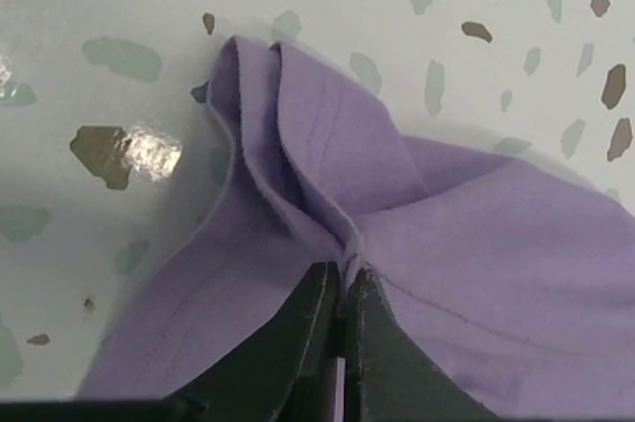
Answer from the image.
fingertips → the purple cloth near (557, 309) (centimetres): 13
